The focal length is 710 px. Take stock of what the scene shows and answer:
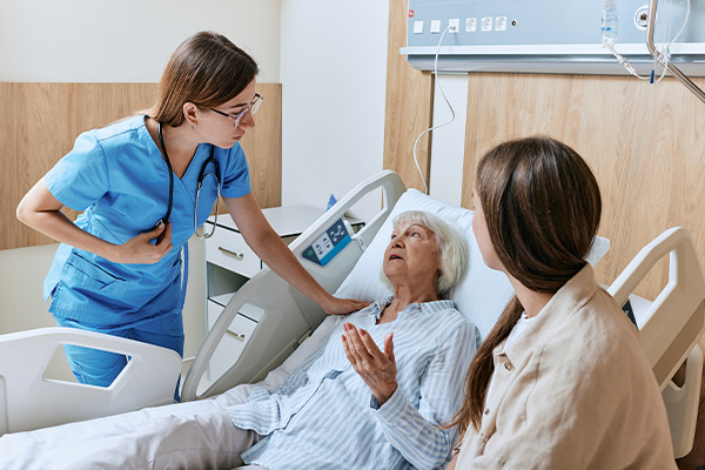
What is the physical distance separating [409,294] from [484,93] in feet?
2.82

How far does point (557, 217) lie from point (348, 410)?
96cm

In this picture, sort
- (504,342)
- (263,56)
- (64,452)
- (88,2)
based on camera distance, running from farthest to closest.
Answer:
1. (263,56)
2. (88,2)
3. (64,452)
4. (504,342)

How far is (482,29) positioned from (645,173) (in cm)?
73

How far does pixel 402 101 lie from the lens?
2883 millimetres

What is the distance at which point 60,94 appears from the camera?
3.04 metres

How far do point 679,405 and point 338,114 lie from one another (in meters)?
1.94

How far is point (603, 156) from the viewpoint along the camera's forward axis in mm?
2188

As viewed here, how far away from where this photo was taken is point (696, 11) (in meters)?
1.83

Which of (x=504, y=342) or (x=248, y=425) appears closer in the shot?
(x=504, y=342)

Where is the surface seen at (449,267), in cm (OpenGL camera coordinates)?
(28, -9, -204)

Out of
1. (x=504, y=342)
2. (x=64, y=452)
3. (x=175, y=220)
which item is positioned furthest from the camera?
(x=175, y=220)

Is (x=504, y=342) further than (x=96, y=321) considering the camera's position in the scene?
No

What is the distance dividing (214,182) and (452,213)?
2.41 ft

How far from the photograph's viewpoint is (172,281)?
85.7 inches

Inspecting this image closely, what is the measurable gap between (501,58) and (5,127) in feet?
6.57

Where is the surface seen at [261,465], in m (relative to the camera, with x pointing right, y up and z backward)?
(-0.23, -0.57, -1.78)

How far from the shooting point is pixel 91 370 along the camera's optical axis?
6.71 feet

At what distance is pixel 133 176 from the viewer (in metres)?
1.92

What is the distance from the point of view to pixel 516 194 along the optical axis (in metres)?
1.05

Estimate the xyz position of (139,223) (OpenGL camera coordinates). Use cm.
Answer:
(-59, 3, -197)

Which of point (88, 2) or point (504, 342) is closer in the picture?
point (504, 342)

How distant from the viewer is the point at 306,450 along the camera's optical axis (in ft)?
5.82
